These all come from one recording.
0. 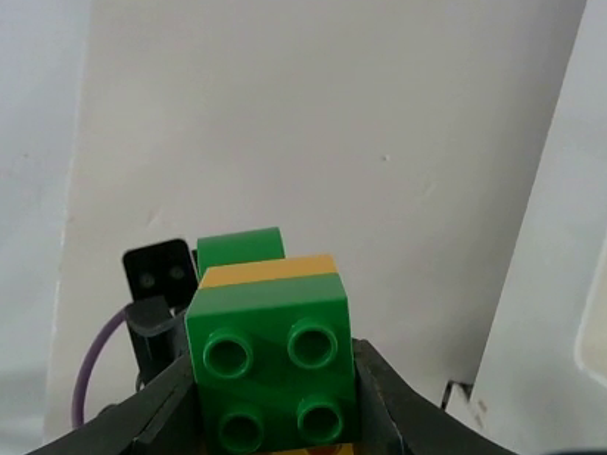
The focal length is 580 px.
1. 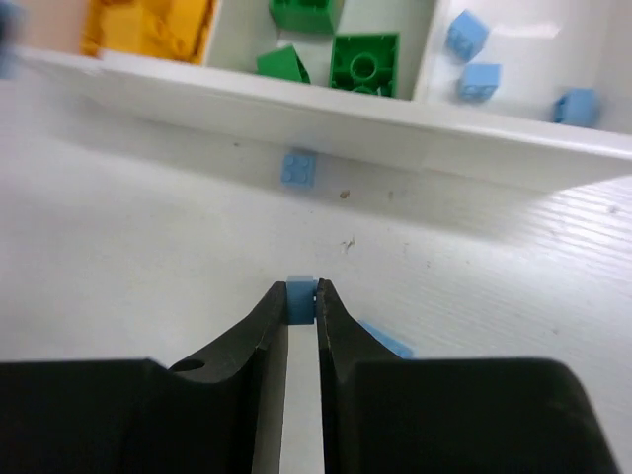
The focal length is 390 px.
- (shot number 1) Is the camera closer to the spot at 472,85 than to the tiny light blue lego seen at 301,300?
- no
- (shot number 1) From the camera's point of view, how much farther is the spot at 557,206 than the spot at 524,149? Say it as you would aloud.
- three inches
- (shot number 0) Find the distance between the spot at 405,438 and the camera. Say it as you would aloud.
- three inches
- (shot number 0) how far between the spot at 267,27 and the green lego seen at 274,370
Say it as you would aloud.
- twenty-six inches
